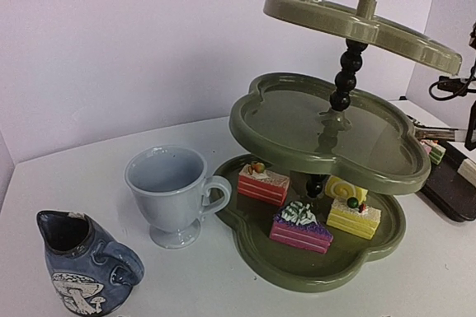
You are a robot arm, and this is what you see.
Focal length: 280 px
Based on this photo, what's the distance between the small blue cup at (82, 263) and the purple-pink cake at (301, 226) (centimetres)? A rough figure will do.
About 23 centimetres.
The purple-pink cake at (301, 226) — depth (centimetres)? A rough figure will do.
Maybe 32 centimetres.
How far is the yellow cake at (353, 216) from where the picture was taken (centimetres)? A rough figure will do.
Somewhere near 34 centimetres.
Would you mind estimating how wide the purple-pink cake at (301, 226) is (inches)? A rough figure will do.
I'd say 3 inches.
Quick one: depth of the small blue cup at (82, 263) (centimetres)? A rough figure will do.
Looks like 21 centimetres.
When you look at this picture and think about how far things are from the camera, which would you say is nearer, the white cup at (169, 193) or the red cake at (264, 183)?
The nearer one is the white cup.
